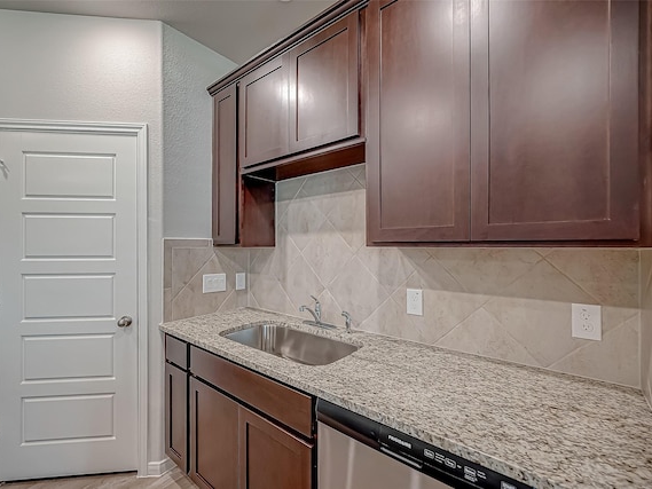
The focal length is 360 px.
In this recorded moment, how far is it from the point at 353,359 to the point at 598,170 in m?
1.09

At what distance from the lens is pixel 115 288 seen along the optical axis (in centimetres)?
218

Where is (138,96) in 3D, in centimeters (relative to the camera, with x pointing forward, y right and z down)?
(222, -117, -92)

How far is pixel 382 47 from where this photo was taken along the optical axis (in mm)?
1464

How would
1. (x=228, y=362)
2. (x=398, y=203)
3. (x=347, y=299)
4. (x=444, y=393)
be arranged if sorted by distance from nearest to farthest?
(x=444, y=393) → (x=398, y=203) → (x=228, y=362) → (x=347, y=299)

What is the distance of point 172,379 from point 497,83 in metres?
2.24

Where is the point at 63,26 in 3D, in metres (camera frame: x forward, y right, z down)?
(2.13, -1.58, -1.31)

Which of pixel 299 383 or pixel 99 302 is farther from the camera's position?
pixel 99 302

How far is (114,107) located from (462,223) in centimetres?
215

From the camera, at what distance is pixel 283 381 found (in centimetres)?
138

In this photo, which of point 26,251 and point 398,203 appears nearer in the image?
point 398,203

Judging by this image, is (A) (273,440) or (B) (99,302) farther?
(B) (99,302)

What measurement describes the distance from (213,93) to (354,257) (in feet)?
5.00

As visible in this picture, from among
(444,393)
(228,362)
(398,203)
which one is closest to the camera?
(444,393)

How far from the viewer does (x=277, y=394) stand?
4.63 ft

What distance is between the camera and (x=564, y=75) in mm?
1024

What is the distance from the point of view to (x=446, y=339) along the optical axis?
1.64 metres

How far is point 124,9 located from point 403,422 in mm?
2611

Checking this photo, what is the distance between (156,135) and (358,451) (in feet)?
6.88

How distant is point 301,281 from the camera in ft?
7.60

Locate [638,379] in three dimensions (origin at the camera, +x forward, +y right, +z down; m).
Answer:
(1.20, 1.05, 0.45)

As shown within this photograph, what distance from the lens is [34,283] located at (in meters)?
2.09

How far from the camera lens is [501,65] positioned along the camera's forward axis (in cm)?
114
